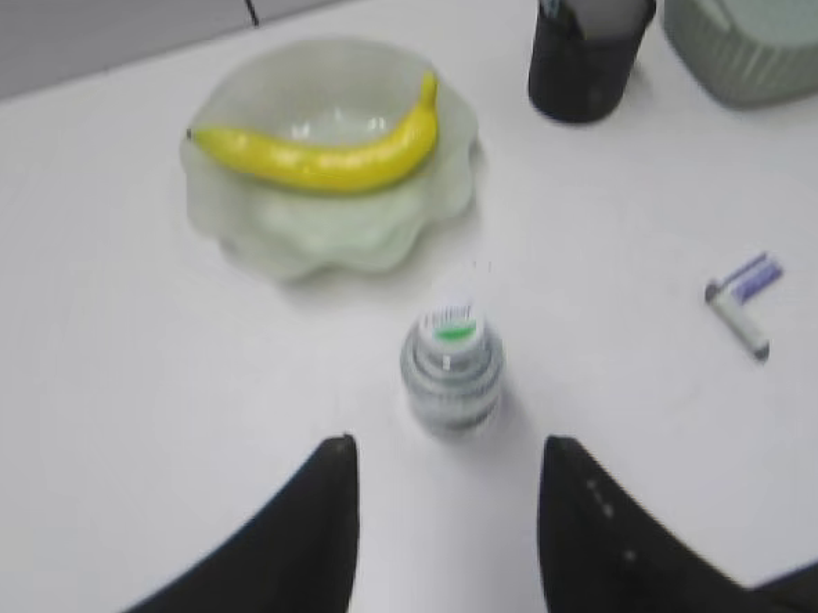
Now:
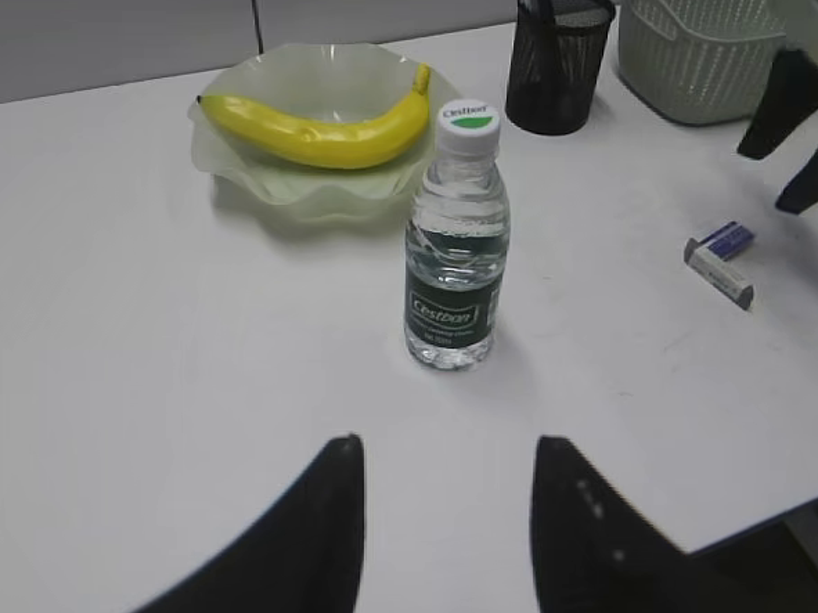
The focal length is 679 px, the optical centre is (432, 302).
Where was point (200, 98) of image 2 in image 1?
[190, 133]
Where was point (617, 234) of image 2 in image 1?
[637, 265]
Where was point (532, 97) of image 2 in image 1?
[557, 86]
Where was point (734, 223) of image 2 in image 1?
[763, 257]
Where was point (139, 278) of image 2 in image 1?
[159, 340]
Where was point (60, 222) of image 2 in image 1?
[75, 269]
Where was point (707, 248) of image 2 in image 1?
[730, 293]
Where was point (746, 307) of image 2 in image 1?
[761, 360]
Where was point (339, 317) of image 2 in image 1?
[350, 383]
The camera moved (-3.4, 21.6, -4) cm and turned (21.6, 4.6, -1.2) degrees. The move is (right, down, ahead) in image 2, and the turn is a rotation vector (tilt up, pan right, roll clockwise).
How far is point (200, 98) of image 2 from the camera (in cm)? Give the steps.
Match in image 1: (190, 133)
Lens distortion: small
Corrected for the turn = (190, 133) rotated by (-21.6, -4.6, 1.2) degrees = (133, 386)
Disparity in y = 386 - 98 = 288 px
Pixels from centre = 386 - 302 = 84 px
Depth = (focal length × move down - pixels from centre × move ahead) / disparity = (679 × 21.6 - 84 × (-4)) / 288 = (14666.4 - (-336)) / 288 = 15002.4 / 288 = 52.1 cm
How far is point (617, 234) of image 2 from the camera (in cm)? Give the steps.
Match in image 1: (637, 265)
Lens distortion: small
Corrected for the turn = (637, 265) rotated by (-21.6, -4.6, 1.2) degrees = (585, 531)
Disparity in y = 531 - 234 = 297 px
Pixels from centre = 531 - 302 = 229 px
Depth = (focal length × move down - pixels from centre × move ahead) / disparity = (679 × 21.6 - 229 × (-4)) / 297 = (14666.4 - (-916)) / 297 = 15582.4 / 297 = 52.5 cm
